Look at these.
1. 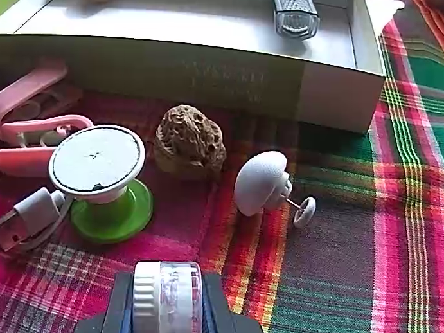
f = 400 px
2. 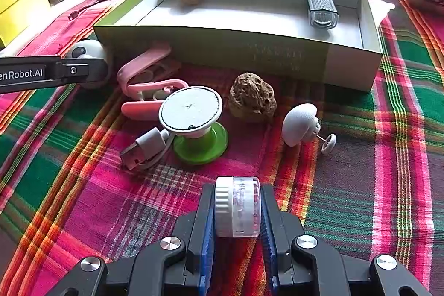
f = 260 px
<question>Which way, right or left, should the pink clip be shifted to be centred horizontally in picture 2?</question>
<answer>right</answer>
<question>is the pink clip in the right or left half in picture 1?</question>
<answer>left</answer>
